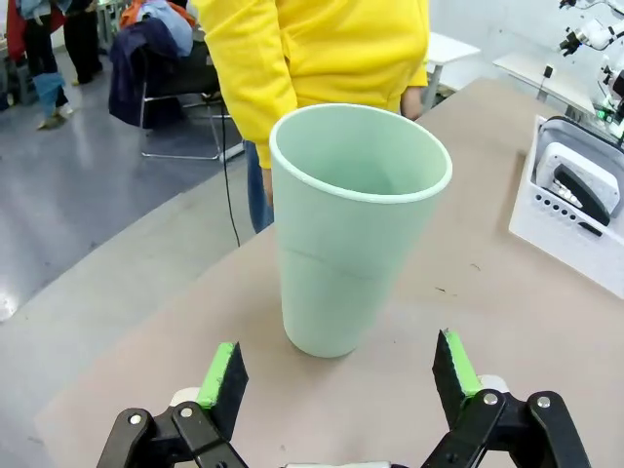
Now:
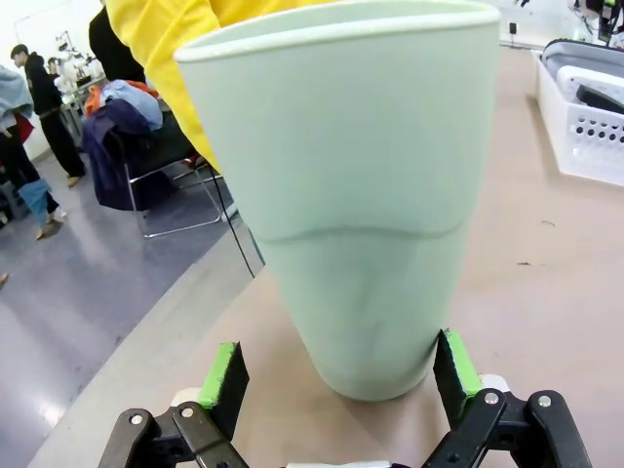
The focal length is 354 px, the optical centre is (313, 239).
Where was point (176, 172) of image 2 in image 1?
[189, 101]
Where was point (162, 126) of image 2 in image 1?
[189, 54]
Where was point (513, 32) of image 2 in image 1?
[547, 76]
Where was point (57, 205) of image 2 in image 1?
[66, 101]
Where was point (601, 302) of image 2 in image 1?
[488, 337]
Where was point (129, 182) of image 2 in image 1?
[143, 100]
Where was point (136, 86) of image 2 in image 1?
[176, 10]
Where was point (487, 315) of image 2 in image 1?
[399, 315]
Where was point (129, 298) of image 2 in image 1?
[112, 209]
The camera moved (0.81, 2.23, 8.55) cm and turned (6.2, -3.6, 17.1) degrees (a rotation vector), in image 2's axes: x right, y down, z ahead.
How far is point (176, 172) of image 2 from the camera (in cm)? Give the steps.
Same point in image 1: (189, 101)
Lens distortion: too large to triangulate
Estimated depth ≈ 231.2 cm
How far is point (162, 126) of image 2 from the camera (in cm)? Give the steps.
Same point in image 1: (189, 54)
Lens distortion: too large to triangulate
Estimated depth ≈ 203.2 cm
